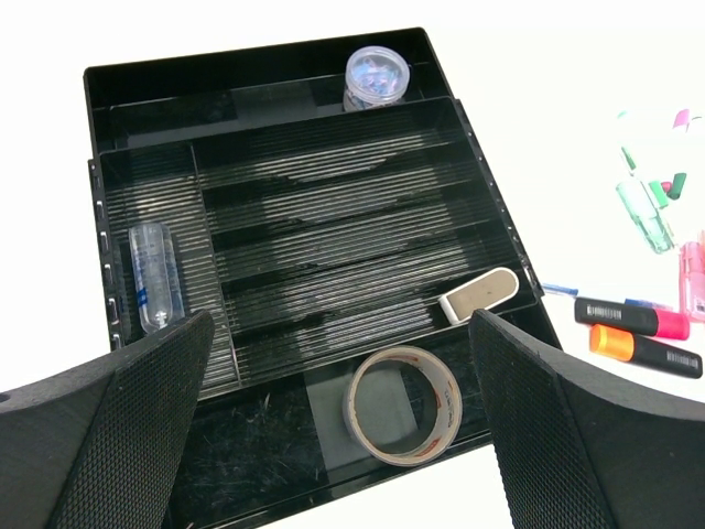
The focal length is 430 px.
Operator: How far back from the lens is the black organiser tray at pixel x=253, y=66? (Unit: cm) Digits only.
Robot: 41.7
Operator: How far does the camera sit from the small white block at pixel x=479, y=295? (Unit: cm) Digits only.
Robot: 35.6
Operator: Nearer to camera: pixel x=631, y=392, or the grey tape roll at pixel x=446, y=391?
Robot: pixel x=631, y=392
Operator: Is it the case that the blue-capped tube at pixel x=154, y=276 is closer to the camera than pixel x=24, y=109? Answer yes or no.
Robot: yes
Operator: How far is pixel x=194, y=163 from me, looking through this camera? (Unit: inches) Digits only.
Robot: 13.9
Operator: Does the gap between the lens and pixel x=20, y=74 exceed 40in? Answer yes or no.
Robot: no
